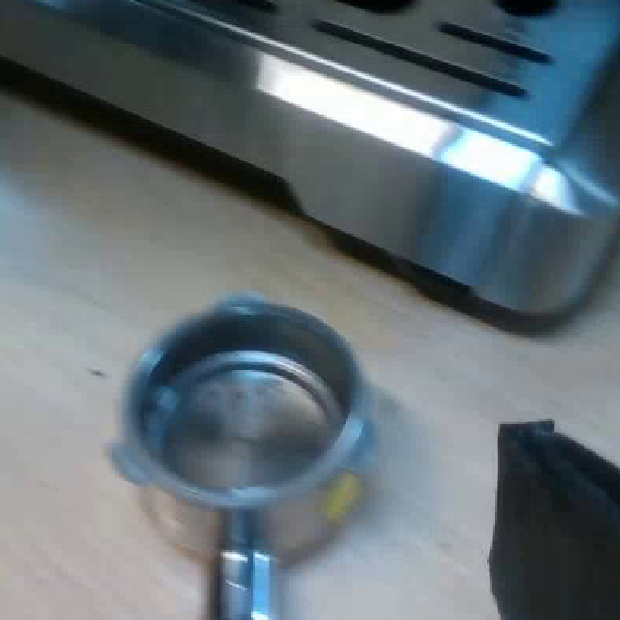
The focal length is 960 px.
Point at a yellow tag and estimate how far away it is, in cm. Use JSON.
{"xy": [345, 491], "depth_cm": 23.3}
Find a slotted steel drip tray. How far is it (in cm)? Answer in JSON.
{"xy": [451, 75], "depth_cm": 27.1}
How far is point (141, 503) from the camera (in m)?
0.259
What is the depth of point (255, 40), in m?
0.285
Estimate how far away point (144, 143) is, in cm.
34.1
